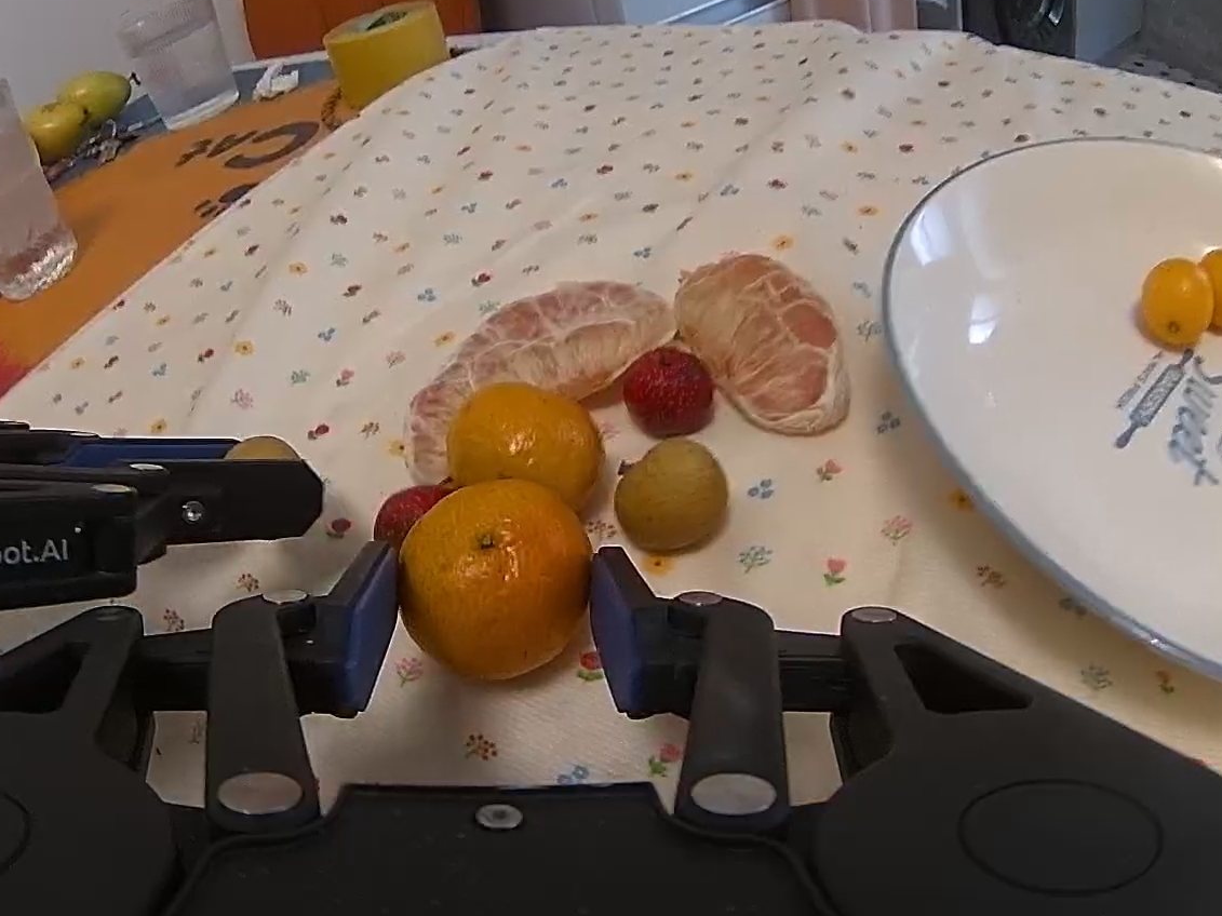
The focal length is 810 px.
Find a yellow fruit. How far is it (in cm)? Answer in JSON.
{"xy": [496, 564], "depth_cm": 13.6}
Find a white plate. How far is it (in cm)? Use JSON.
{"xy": [1175, 486], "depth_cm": 15.1}
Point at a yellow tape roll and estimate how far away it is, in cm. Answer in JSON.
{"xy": [381, 48], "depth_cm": 49.3}
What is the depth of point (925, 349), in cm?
17.8
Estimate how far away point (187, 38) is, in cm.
59.1
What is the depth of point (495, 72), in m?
0.483
